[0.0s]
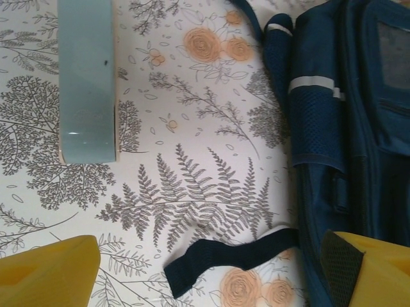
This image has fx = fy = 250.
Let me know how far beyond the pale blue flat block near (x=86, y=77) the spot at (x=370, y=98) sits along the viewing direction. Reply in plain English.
Approximately 2.6in.
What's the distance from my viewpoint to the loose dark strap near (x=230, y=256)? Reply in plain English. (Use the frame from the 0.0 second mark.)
About 8.1in from the camera.
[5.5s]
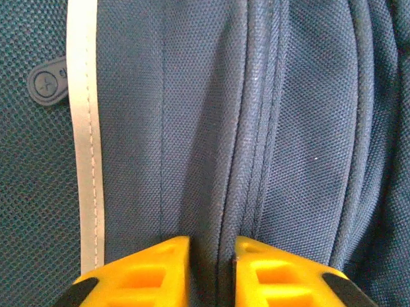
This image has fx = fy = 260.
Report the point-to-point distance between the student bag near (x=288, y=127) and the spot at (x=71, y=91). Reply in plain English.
My estimate is 3.0in.
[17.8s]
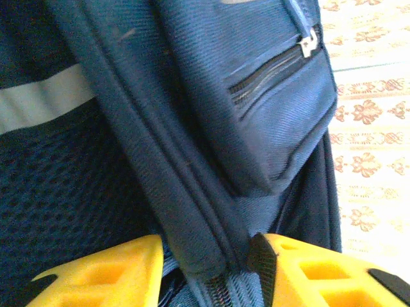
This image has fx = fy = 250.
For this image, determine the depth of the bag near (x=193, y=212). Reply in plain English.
3.2in from the camera.
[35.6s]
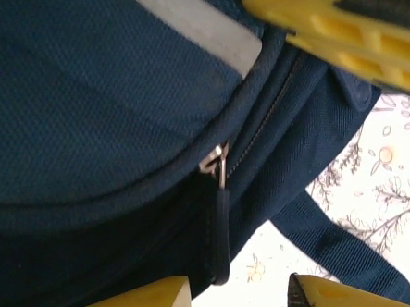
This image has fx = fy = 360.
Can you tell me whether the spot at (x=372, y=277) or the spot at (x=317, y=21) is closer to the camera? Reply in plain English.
Going with the spot at (x=317, y=21).
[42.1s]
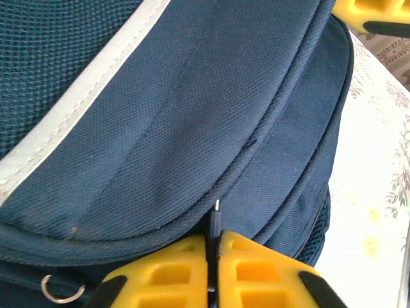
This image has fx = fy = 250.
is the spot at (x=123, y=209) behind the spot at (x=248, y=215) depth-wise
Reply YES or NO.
NO.
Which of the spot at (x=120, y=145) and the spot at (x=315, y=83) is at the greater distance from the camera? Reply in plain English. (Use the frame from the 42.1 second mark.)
I think the spot at (x=315, y=83).
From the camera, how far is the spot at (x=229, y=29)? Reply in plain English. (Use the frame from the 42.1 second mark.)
I'd estimate 3.6in.
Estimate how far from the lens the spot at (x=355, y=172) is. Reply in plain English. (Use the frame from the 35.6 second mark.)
Looks like 7.2in.
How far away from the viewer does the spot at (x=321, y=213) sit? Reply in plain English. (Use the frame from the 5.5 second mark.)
Somewhere near 3.3in.
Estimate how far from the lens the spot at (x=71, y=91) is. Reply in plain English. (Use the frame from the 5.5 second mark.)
About 3.5in from the camera.
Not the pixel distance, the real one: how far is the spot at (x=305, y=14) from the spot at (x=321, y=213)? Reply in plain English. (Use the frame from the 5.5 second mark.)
It comes to 2.5in.
